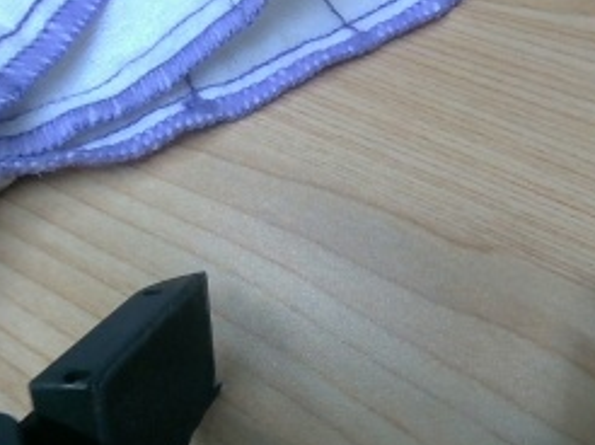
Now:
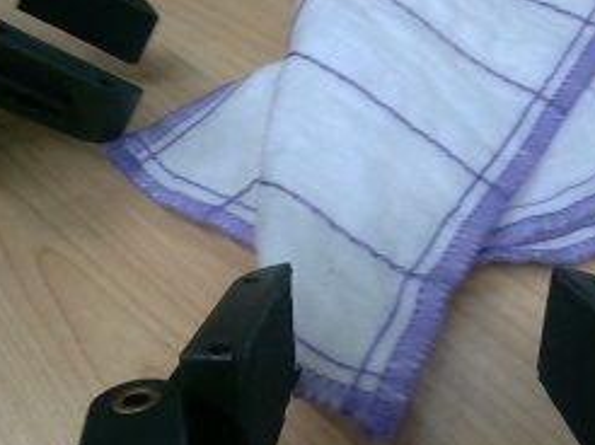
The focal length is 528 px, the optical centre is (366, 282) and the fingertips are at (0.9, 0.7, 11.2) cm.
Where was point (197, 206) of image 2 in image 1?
out of view
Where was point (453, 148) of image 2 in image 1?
out of view
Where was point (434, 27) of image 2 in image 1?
out of view
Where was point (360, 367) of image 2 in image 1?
out of view
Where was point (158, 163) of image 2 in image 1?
out of view
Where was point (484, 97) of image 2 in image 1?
out of view
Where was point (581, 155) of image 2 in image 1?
[142, 17]
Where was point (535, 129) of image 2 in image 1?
out of view
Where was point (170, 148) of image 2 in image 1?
out of view
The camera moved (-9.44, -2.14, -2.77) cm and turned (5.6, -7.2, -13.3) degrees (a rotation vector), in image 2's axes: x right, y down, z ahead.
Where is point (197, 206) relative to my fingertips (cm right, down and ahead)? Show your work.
Match in image 1: out of view, so can't triangulate
Depth by eye ≈ 16.6 cm
Right of the camera = (x − centre x) × depth ÷ focal length = (197 − 366) × 16.6 ÷ 528 = -5.3 cm
Down from the camera = (y − centre y) × depth ÷ focal length = (206 − 282) × 16.6 ÷ 528 = -2.4 cm
From the fingertips = (right, down, depth) − fingertips = (-5.3, -2.4, 16.6) − (0.9, 0.7, 11.2) = (-6.2, -3.1, 5.4) cm
Between the fingers? no
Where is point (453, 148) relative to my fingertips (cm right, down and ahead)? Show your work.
Match in image 1: out of view, so can't triangulate
Depth by eye ≈ 15.8 cm
Right of the camera = (x − centre x) × depth ÷ focal length = (453 − 366) × 15.8 ÷ 528 = 2.6 cm
Down from the camera = (y − centre y) × depth ÷ focal length = (148 − 282) × 15.8 ÷ 528 = -4.0 cm
From the fingertips = (right, down, depth) − fingertips = (2.6, -4.0, 15.8) − (0.9, 0.7, 11.2) = (1.7, -4.7, 4.6) cm
Between the fingers? no
